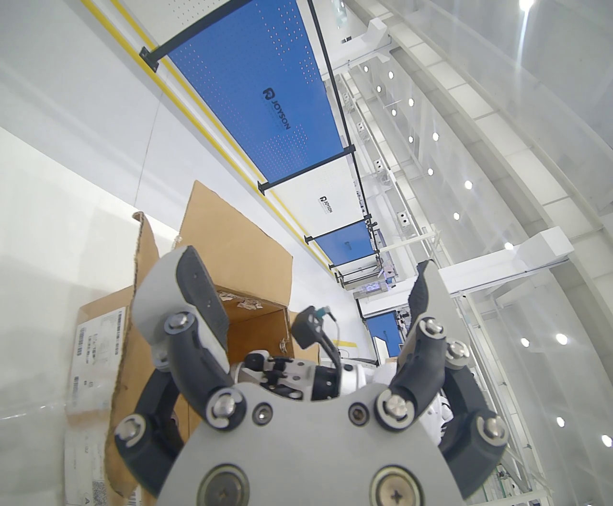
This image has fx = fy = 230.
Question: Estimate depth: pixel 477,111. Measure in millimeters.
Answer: 5572

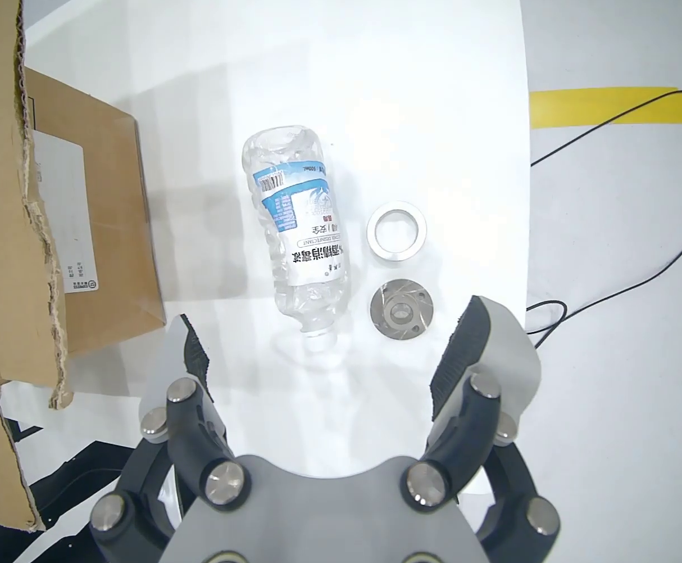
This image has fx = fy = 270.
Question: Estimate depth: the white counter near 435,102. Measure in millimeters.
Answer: 231

